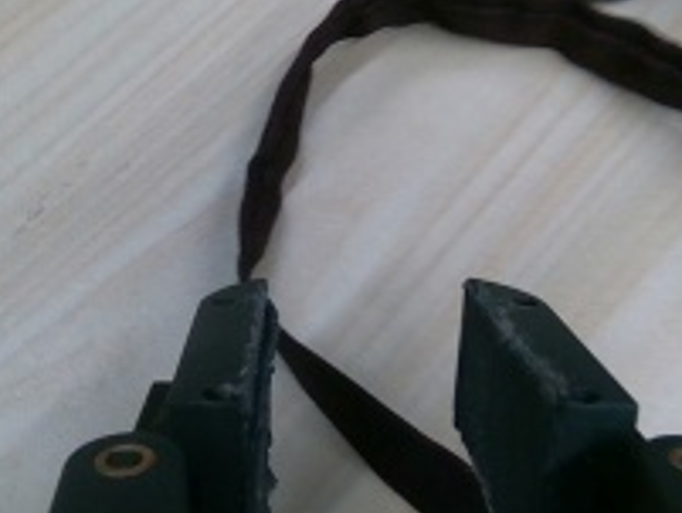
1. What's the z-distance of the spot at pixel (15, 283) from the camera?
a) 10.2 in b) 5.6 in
b
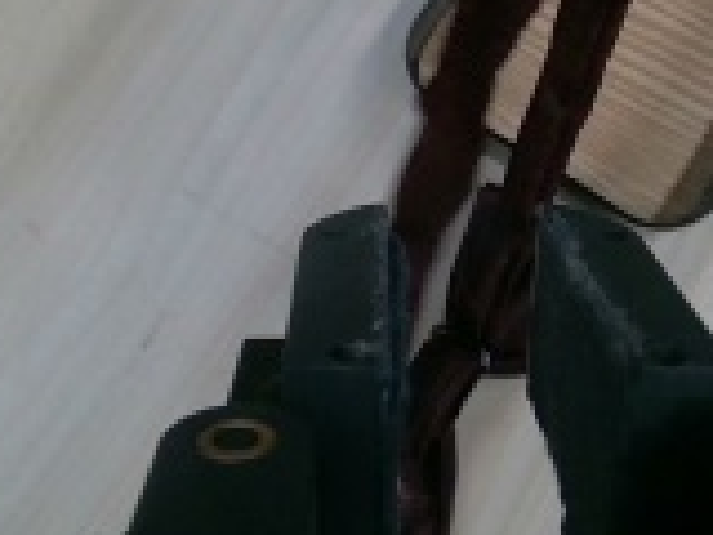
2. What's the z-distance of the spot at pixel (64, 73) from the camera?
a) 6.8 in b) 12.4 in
b
